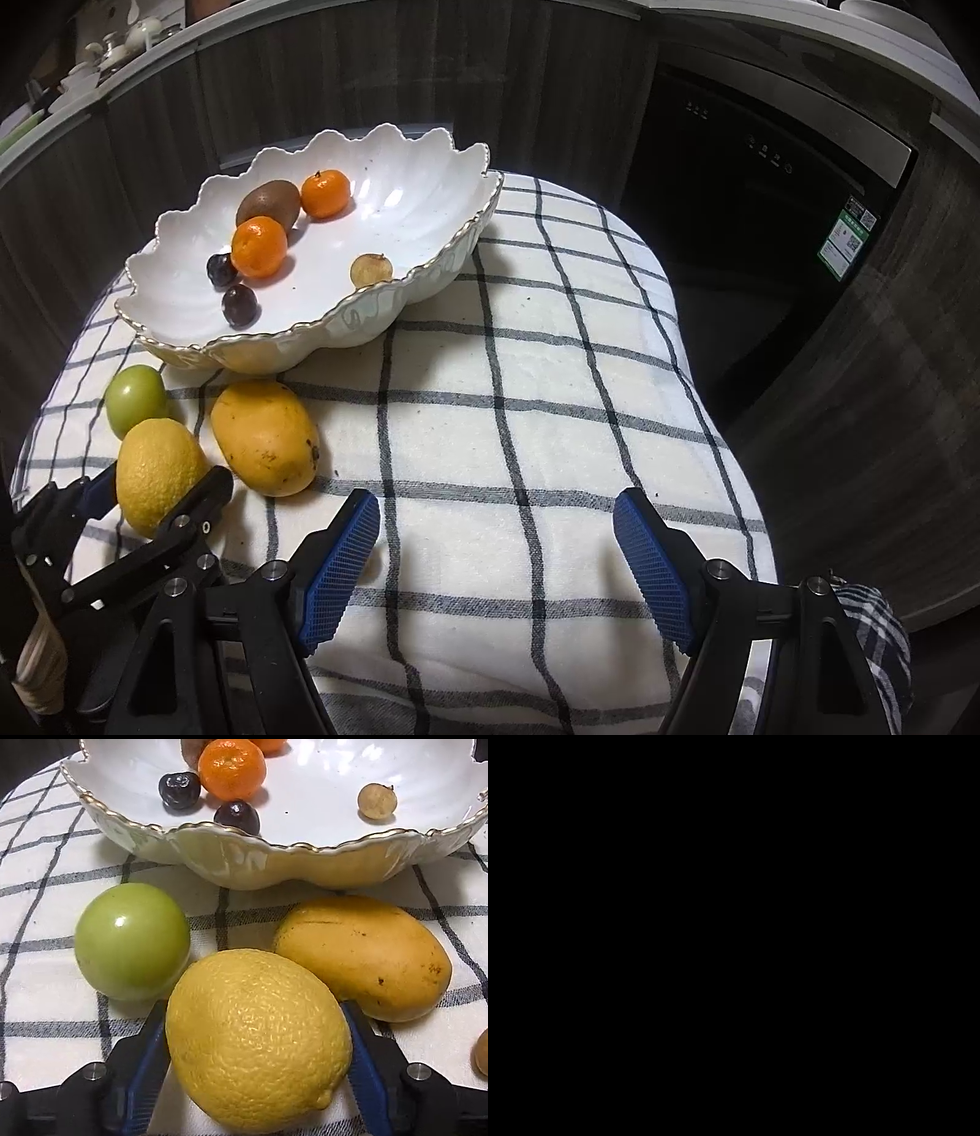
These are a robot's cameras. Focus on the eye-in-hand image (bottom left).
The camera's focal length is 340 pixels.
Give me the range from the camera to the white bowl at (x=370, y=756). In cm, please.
25.3

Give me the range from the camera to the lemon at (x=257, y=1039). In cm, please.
8.1

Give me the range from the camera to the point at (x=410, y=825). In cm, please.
19.5

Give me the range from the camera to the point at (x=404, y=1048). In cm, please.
12.5

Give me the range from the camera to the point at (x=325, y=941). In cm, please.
12.7

